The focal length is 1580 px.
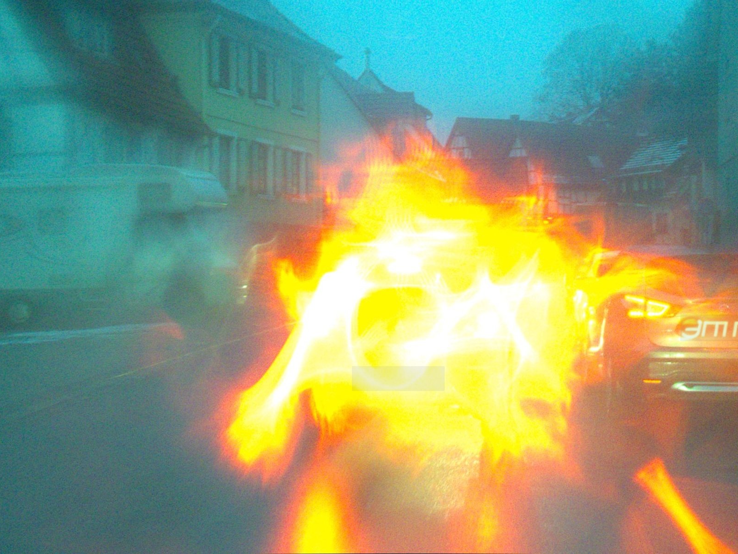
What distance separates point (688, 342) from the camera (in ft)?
43.1

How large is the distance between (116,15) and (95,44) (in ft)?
3.40

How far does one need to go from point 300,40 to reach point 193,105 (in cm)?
702

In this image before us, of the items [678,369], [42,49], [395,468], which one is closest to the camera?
[395,468]

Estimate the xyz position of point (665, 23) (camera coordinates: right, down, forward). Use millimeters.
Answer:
(5069, -4297, 26980)

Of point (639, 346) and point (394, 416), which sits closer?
point (394, 416)

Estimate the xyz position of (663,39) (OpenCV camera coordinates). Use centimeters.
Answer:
(507, -405, 2710)

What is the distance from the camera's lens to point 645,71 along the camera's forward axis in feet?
88.8

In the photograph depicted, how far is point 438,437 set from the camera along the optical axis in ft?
38.5

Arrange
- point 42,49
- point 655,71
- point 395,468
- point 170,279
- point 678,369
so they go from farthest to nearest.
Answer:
point 42,49
point 170,279
point 655,71
point 678,369
point 395,468

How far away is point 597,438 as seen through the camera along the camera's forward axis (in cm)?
1308

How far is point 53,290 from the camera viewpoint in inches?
1167

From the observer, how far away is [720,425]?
13.1m

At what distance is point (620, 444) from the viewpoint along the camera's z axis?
12.9m

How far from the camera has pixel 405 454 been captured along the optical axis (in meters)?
11.7

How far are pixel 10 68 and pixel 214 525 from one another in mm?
28558

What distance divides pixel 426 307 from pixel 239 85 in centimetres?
3363

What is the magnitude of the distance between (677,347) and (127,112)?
25776 mm

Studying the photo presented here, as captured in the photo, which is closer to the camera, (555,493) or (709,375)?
(555,493)

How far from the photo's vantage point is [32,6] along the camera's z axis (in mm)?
35626

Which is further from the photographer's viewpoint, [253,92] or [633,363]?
[253,92]

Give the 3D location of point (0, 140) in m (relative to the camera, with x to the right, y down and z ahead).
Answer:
(-7.79, -2.86, 33.47)

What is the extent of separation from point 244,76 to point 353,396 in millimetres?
33937
